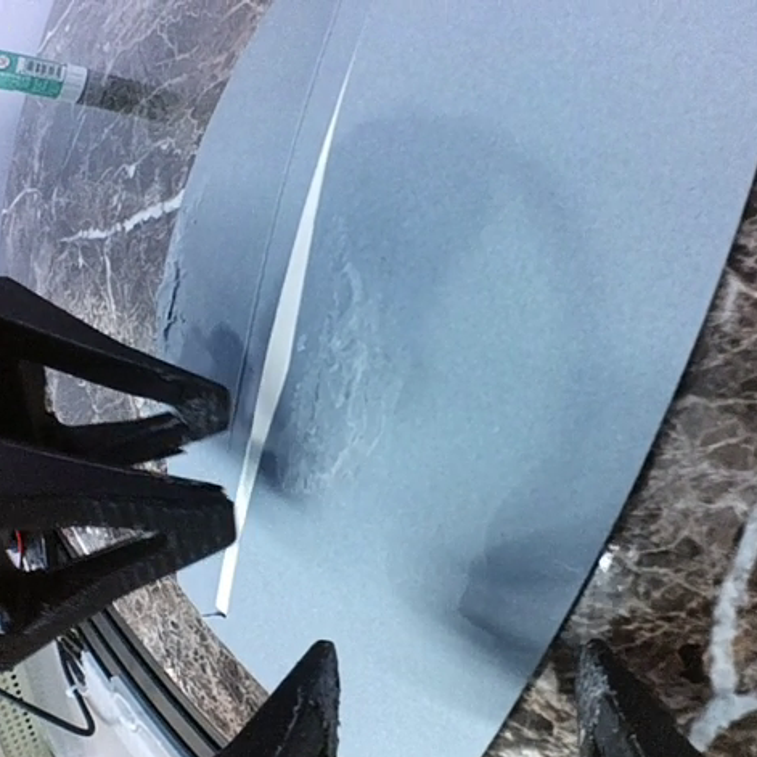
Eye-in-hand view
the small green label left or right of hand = left
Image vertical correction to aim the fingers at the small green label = up
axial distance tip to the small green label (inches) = 8.1
